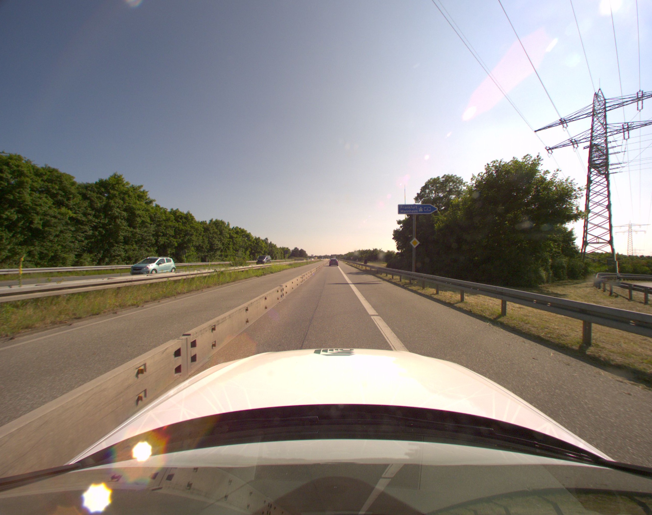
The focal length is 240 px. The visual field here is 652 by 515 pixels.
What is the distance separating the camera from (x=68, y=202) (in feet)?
83.6

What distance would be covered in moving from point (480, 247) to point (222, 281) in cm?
2029

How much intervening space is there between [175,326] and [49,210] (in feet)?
82.4

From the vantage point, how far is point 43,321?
18.2ft

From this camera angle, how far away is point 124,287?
852 centimetres

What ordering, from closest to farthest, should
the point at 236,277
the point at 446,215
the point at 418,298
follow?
the point at 418,298 → the point at 236,277 → the point at 446,215

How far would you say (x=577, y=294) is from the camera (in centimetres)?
1504

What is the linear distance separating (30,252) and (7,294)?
880 inches

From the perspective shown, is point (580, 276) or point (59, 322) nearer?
point (59, 322)

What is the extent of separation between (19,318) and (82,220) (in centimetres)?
2520

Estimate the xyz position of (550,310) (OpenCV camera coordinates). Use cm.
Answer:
(432, 106, 479)

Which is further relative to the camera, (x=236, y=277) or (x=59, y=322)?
(x=236, y=277)

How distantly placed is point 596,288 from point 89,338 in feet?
90.4

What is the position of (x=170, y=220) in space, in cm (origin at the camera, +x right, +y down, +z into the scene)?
(-2283, -503, 3478)

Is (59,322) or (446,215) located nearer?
(59,322)

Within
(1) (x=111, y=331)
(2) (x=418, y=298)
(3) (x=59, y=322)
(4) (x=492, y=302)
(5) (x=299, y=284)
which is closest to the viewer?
(1) (x=111, y=331)

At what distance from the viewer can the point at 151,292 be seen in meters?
9.38

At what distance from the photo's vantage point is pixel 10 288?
623 cm

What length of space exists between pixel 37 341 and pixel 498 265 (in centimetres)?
2517

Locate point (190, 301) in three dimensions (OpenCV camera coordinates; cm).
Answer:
(-540, 172, 941)

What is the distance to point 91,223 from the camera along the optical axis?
24.2 metres

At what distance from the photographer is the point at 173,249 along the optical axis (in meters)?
38.6

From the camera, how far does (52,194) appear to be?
72.5 ft
